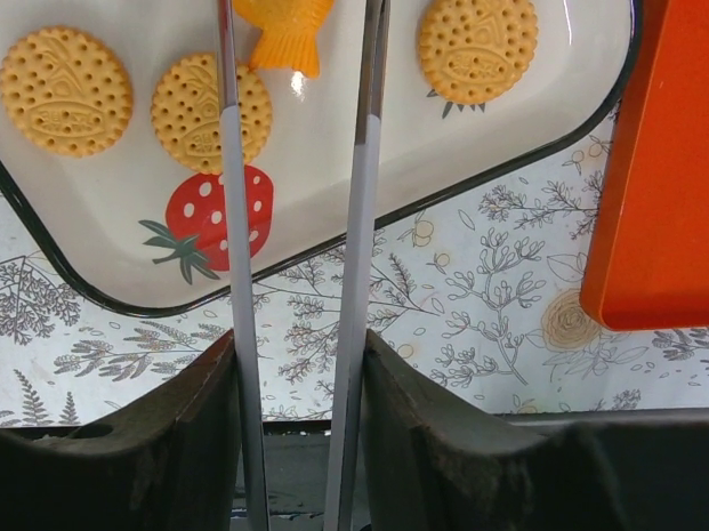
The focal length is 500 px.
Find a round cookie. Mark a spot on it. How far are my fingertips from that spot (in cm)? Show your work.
Where the fingertips would meet: pixel (301, 340), depth ≈ 14.9 cm
Round cookie: pixel (65, 85), depth ≈ 18.9 cm
Ahead = object depth − fingertip depth = 18.9 − 14.9 = 4.0 cm
Right of the fingertips ≈ -9.1 cm
Down from the fingertips ≈ -9.3 cm
Straight-line distance = √(ahead² + right² + down²) = √(4.0² + (-9.1)² + (-9.3)²) = 13.6 cm
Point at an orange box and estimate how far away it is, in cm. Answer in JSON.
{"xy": [687, 242], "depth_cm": 25.9}
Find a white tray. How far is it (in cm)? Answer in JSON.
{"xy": [82, 200], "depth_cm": 21.7}
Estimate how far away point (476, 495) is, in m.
0.049
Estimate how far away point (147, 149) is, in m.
0.211
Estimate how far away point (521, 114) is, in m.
0.219
